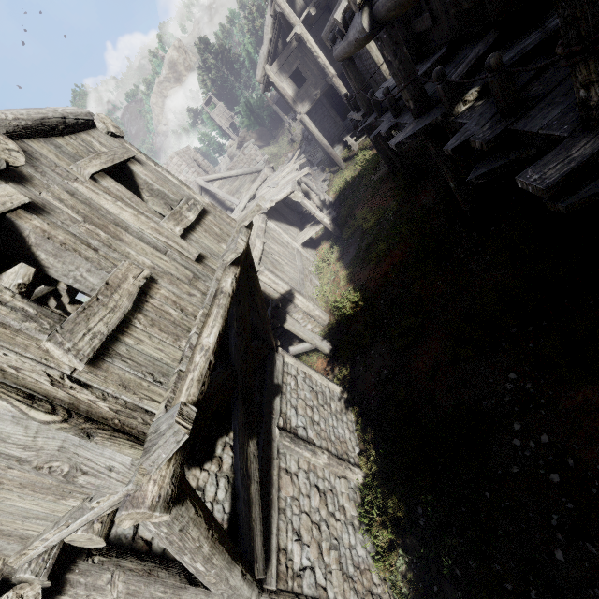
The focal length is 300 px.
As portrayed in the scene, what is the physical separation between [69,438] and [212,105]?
8515 cm

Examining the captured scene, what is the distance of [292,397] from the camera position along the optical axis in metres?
7.26

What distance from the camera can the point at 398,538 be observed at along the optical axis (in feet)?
19.1

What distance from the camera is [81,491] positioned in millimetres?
2193

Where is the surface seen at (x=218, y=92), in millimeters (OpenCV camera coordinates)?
(-18804, -48150, 69562)

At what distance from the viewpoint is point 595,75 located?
2.70 metres

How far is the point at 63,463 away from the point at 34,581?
76.7 inches

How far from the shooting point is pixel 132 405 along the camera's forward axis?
2.34 metres

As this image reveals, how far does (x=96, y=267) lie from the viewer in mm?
2896

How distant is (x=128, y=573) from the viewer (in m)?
3.23

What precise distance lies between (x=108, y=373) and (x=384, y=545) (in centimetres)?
632

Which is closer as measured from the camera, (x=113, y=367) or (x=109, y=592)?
(x=113, y=367)

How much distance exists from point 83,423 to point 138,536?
8.67 feet

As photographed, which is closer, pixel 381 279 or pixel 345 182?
pixel 381 279

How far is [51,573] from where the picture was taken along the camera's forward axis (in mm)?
2742

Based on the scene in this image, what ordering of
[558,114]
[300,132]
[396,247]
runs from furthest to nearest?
[300,132] → [396,247] → [558,114]

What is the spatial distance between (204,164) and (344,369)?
31592mm

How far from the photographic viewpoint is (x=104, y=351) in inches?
96.7

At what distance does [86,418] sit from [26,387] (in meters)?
0.41

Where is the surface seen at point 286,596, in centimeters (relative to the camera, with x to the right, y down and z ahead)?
(-18, 421, 425)

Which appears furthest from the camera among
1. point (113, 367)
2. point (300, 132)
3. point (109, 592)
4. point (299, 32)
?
point (300, 132)

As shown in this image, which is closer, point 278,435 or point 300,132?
point 278,435

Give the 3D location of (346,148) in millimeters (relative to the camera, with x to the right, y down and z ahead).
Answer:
(3578, -11442, 22672)
